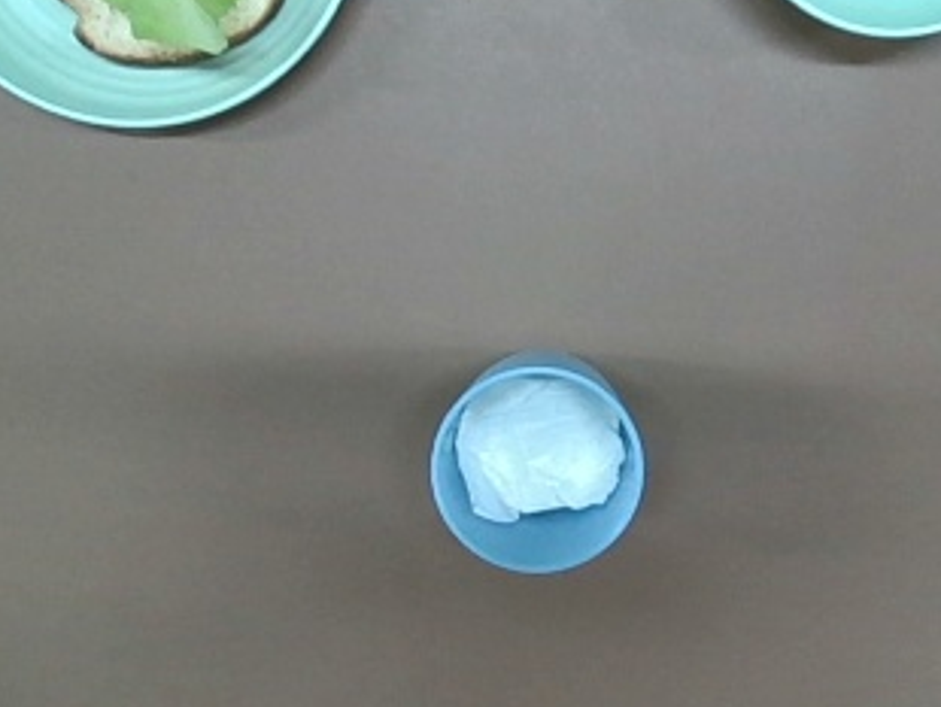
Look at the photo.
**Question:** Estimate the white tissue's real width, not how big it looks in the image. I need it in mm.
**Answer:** Approximately 65 mm.

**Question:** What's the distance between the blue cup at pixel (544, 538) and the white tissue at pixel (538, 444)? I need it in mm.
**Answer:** 38 mm

